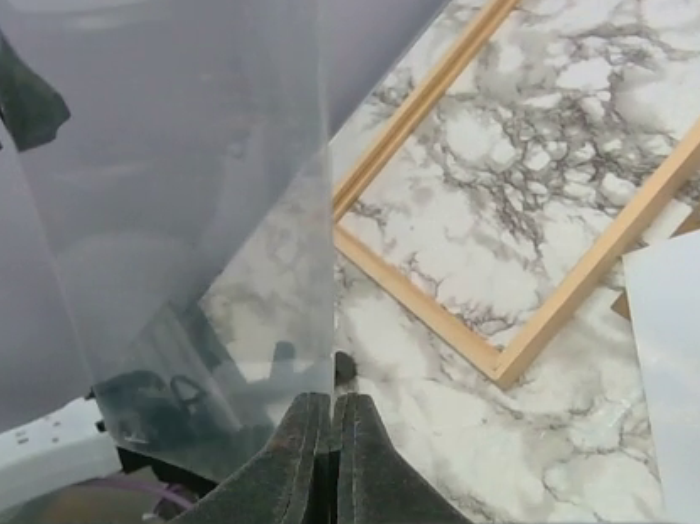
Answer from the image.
Operator: Depth estimate for the spot at pixel (231, 506), please.
Options: 3.8 cm | 5.6 cm | 11.9 cm | 8.1 cm
Robot: 8.1 cm
Operator: Which sits closer to the camera, the spot at pixel (454, 142) or the spot at pixel (36, 401), in this frame?
Options: the spot at pixel (454, 142) | the spot at pixel (36, 401)
Robot: the spot at pixel (454, 142)
Operator: What's the 3D distance the spot at pixel (231, 506) to the spot at pixel (570, 265)?
Options: 50.2 cm | 108.5 cm | 73.8 cm | 159.4 cm
Robot: 50.2 cm
Operator: Tell me how far it is between the spot at pixel (454, 142) and the spot at pixel (447, 300).
Options: 5.0 cm | 19.1 cm | 7.8 cm | 12.2 cm
Robot: 19.1 cm
Operator: Is the spot at pixel (570, 265) more remote from the camera than the spot at pixel (432, 56)?
Options: No | Yes
Robot: No
